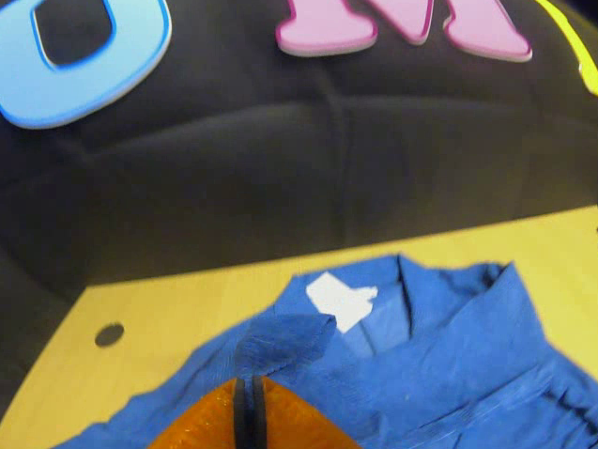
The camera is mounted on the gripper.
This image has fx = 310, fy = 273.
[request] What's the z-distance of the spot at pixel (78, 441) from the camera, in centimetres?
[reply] Approximately 17.8 cm
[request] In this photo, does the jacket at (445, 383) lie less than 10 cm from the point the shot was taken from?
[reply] No
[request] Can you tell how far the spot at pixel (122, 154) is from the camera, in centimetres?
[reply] Approximately 33.7 cm
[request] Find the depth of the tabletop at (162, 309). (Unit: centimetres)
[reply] Approximately 40.3 cm
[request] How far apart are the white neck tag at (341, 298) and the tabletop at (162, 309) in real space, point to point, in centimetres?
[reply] Approximately 26.5 cm
